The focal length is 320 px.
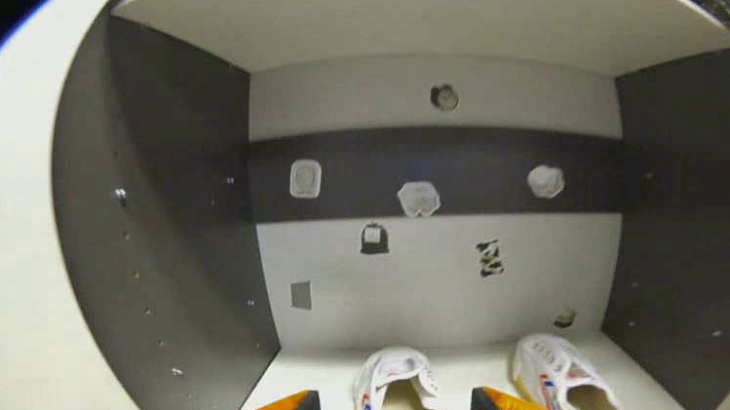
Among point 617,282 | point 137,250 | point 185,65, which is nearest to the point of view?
point 137,250

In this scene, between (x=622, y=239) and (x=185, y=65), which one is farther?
(x=622, y=239)

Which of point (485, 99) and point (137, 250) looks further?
point (485, 99)

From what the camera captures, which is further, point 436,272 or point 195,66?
point 436,272

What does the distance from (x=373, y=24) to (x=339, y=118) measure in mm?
134

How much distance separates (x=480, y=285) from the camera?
363 mm

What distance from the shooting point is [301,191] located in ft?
1.23

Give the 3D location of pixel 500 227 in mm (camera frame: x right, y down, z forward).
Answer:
(163, 27, 349)

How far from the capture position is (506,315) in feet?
1.19

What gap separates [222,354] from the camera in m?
0.26

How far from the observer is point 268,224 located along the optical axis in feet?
1.26

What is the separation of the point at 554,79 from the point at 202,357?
1.708 ft

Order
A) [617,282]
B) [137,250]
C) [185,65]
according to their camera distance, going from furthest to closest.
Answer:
[617,282], [185,65], [137,250]

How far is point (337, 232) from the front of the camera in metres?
0.38

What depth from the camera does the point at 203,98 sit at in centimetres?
26.7

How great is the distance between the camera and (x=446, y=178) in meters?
0.35

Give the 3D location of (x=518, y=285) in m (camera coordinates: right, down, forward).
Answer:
(0.198, 0.114, 0.356)

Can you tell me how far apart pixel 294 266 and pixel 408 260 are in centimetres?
14.7

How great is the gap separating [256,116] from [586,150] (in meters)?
0.42

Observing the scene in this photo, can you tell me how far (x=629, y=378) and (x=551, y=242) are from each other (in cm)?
23.4

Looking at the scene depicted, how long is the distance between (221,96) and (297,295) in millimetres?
298

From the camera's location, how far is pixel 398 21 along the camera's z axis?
25.3 cm

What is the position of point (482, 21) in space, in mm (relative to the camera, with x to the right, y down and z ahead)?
(105, -207, 237)
